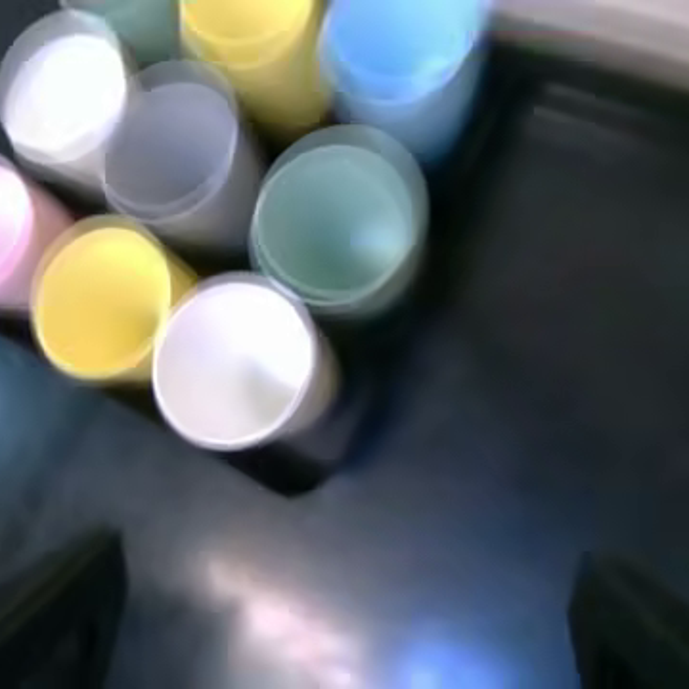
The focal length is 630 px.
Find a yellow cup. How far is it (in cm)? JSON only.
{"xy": [113, 284], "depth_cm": 31.3}
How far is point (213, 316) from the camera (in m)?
0.280
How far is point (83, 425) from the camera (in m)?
0.386
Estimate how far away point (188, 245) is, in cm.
32.2
